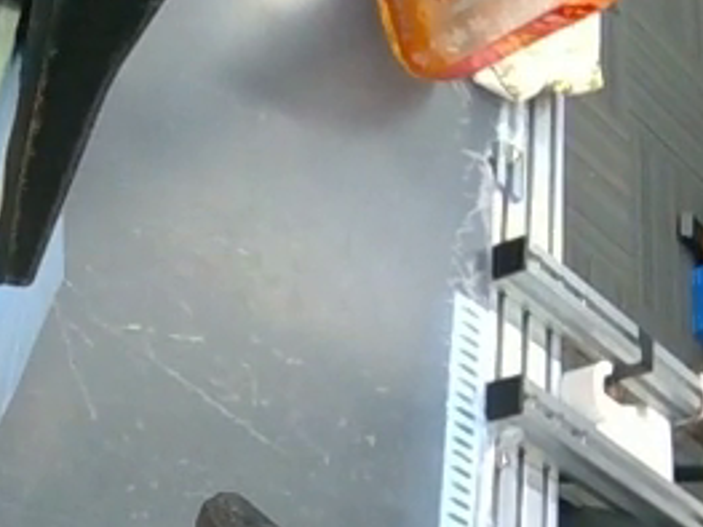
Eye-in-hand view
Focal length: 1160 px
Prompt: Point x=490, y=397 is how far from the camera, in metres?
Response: 0.830 m

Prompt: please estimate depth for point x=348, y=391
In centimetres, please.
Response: 71.5 cm

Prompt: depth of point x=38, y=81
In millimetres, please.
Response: 120 mm

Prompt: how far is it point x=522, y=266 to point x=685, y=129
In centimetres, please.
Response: 304.3 cm

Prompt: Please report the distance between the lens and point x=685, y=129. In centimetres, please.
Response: 378.7 cm

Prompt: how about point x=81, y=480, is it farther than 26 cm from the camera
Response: yep

